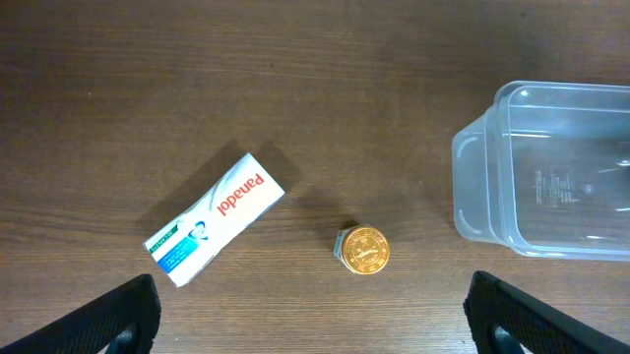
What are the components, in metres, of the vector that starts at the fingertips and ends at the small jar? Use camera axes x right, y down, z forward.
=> (0.038, 0.022, 0.167)
